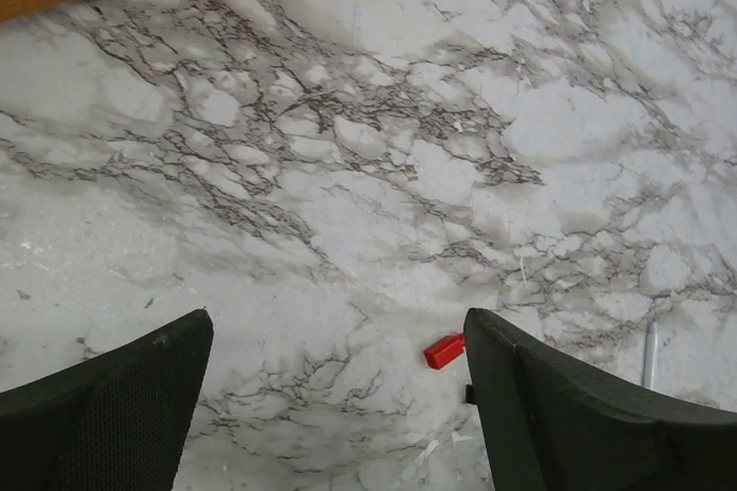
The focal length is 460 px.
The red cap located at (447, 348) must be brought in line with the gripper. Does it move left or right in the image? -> left
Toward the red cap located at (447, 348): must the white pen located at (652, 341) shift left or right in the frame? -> left
